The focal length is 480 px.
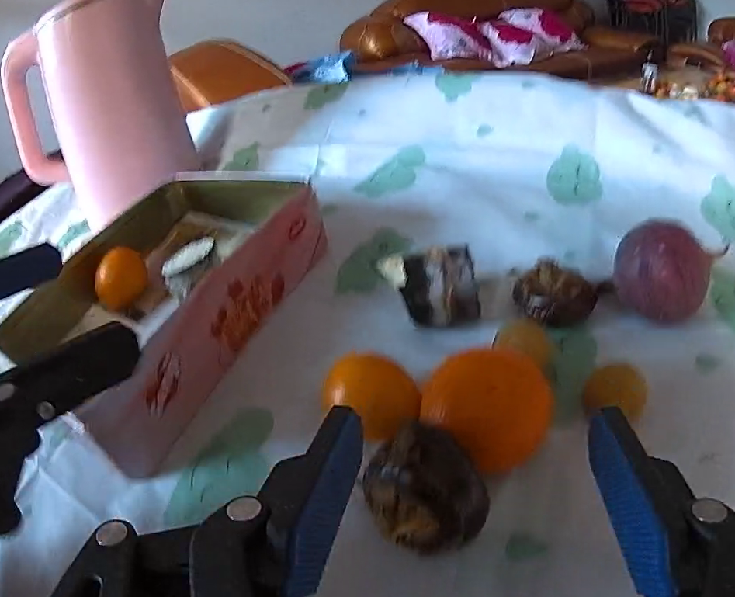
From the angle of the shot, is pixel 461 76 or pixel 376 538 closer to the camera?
pixel 376 538

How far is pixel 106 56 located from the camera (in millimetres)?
336

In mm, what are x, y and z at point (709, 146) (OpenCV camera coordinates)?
(252, -118, 278)

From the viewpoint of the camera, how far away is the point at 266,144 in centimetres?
45.6

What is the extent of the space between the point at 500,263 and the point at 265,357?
141 millimetres

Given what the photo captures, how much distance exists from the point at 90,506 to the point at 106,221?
312 millimetres

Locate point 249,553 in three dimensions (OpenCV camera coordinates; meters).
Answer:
(-0.021, 0.041, 0.069)

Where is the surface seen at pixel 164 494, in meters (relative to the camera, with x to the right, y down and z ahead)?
(-0.094, 0.084, 0.185)

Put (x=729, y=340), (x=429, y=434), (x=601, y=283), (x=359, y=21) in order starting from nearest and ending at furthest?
(x=429, y=434) → (x=729, y=340) → (x=601, y=283) → (x=359, y=21)

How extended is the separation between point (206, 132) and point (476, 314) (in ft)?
1.38

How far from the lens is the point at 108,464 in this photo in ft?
0.66

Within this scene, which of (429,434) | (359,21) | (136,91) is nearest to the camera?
(429,434)

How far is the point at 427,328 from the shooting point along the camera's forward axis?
0.24m

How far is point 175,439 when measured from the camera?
20.8cm

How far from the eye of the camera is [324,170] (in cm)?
41.6

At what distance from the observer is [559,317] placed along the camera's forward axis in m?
0.21

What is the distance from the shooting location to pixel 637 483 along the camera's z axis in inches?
2.90

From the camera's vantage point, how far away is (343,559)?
15.0cm

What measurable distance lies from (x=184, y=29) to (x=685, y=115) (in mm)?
2492

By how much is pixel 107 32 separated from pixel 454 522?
43.9cm

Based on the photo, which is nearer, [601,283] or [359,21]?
[601,283]

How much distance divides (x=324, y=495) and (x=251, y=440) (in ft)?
0.40
